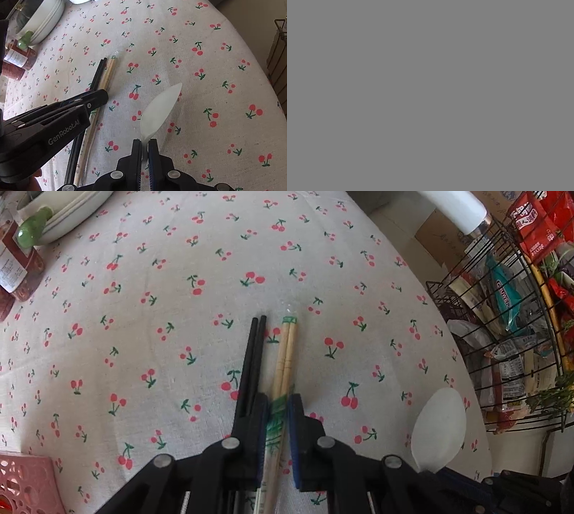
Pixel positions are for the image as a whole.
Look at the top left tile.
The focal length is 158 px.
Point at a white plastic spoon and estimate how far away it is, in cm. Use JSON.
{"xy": [159, 110], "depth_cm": 13.7}
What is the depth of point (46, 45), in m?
0.31
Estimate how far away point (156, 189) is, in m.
0.07
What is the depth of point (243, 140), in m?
0.12
